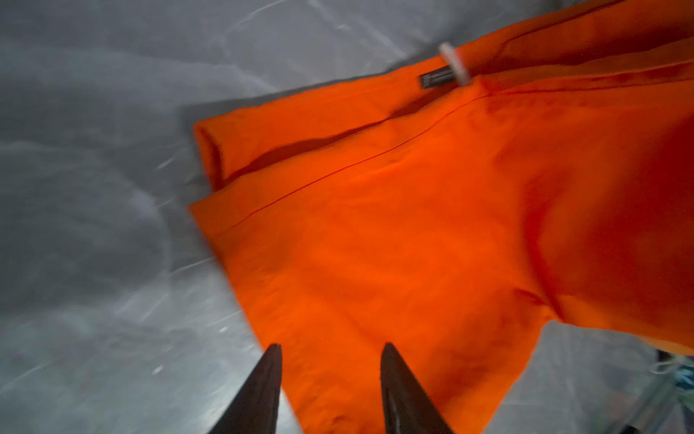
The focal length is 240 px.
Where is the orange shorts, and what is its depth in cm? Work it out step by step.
Location: (430, 220)
Opposite edges: (428, 60), (523, 368)
Size in pixels = √((523 − 428)² + (368 − 60)²) = 322 px
Real size ≈ 28.8 cm
Depth = focal length × real size / size in pixels = 240 × 28.8 / 322 = 21.5 cm
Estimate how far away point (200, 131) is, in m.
0.16
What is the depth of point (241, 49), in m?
0.18
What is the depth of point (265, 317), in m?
0.16
